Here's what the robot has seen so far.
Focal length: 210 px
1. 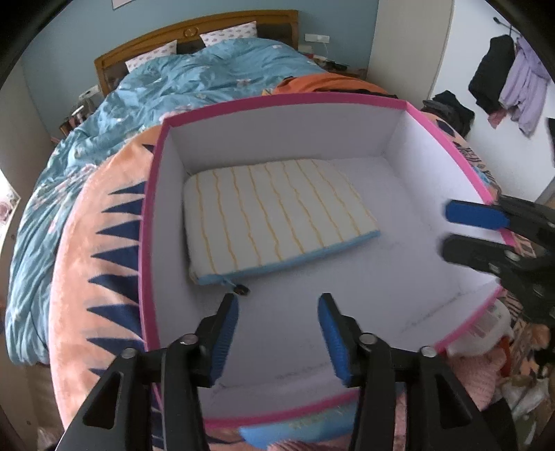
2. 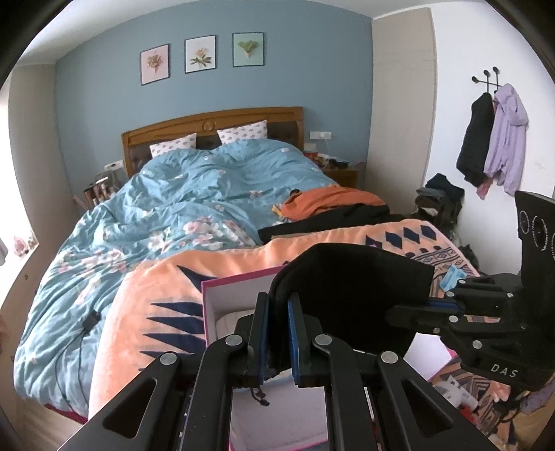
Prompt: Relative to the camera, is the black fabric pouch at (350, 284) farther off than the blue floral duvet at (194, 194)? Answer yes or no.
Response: no

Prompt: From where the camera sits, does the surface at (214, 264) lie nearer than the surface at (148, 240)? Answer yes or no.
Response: yes

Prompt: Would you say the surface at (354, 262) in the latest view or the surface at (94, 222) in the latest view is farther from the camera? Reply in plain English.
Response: the surface at (94, 222) in the latest view

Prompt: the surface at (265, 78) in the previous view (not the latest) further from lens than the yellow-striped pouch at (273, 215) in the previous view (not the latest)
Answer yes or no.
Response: yes

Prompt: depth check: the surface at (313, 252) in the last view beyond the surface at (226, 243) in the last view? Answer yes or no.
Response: no

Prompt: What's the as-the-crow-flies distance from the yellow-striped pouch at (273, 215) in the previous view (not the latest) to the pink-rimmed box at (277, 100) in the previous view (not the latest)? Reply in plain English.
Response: Roughly 11.2 centimetres in a straight line.

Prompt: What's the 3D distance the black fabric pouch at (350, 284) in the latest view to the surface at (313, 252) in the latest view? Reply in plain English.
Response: roughly 3.4 centimetres

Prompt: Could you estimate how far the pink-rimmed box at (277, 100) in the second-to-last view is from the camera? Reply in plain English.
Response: Depth: 17.0 centimetres.

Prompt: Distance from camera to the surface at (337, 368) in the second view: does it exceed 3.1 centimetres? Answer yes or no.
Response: yes

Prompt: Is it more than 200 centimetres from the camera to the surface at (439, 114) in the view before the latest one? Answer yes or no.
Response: no

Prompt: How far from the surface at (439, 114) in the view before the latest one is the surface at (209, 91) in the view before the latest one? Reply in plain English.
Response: I get 133.3 centimetres.

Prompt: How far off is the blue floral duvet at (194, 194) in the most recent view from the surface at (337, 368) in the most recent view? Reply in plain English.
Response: 98.7 centimetres or so.

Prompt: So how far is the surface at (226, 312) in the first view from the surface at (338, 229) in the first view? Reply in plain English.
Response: Best guess: 13.5 centimetres.

